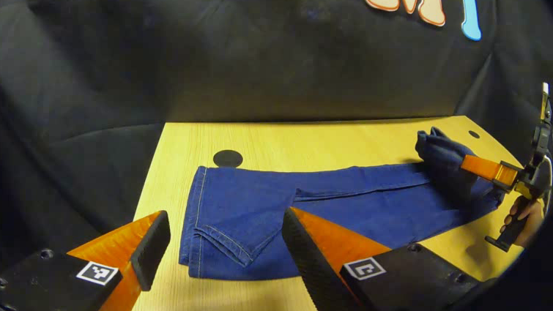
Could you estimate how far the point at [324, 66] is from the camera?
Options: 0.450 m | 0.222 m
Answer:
0.450 m
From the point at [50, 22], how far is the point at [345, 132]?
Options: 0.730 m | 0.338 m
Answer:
0.730 m
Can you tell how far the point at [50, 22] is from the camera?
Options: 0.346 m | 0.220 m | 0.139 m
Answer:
0.220 m
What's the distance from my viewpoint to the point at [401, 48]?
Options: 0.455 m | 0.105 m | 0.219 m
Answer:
0.455 m
